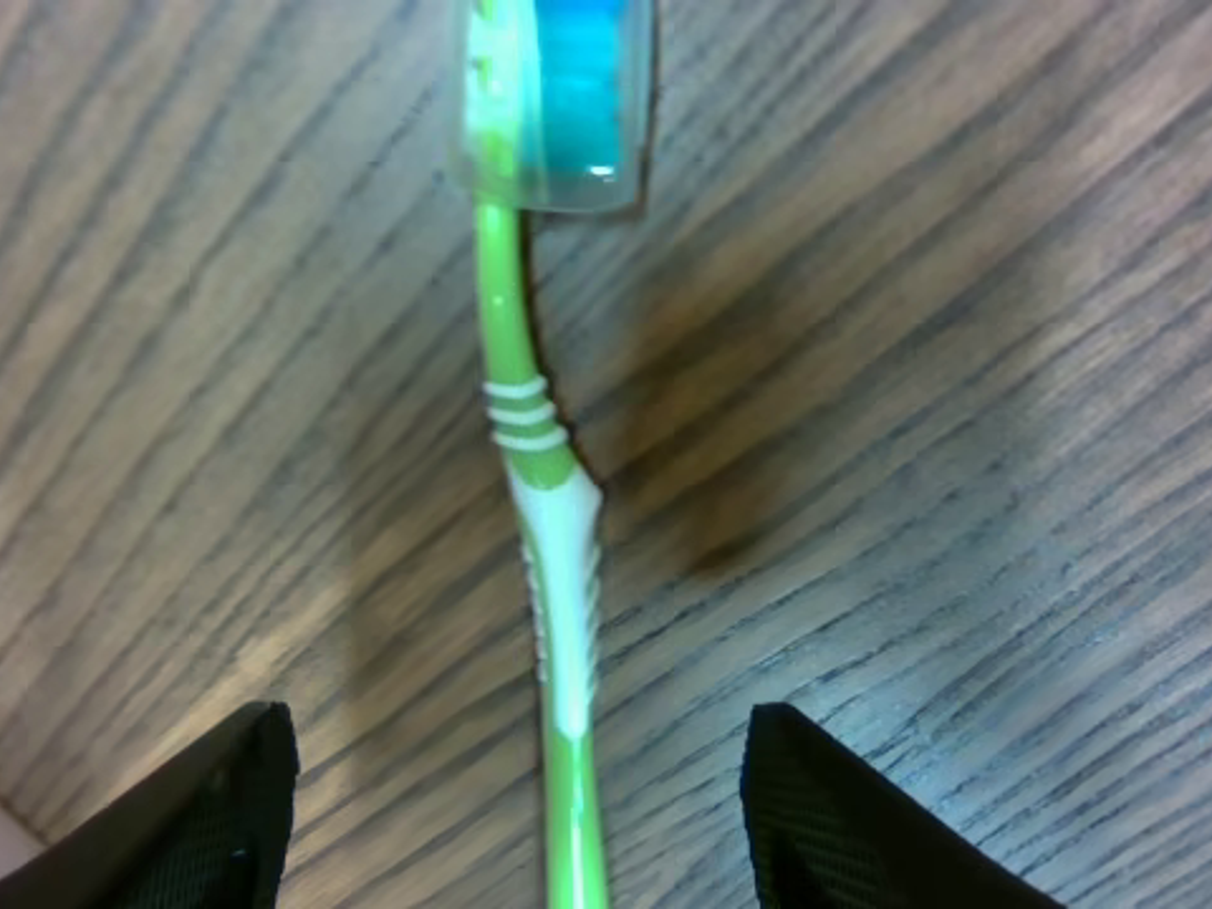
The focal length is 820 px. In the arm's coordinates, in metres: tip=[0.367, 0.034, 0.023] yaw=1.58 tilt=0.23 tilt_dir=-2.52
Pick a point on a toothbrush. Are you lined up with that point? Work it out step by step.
Toothbrush: pixel (539, 506)
Going straight down, the gripper lands at: (531, 637)
Error right in the picture ≈ 0.001 m
Error up in the picture ≈ 0.021 m
Picture right, in the arm's axes = (cos(yaw), sin(yaw)) = (cos(1.58), sin(1.58)) = (-0.009, 1.000)
Picture up, in the arm's axes = (-sin(yaw), cos(yaw)) = (-1.000, -0.009)
Move = error right * picture right + error up * picture up = 0.001 * (-0.009, 1.000) + 0.021 * (-1.000, -0.009) = (-0.021, 0.001) m
Goal = tip + move = (0.367, 0.034) + (-0.021, 0.001) = (0.346, 0.035) m
Distance to move = sqrt((-0.021)^2 + 0.001^2) = 0.021 m
Lined up (within 0.02 m)? 0.021 >= 0.02, so no
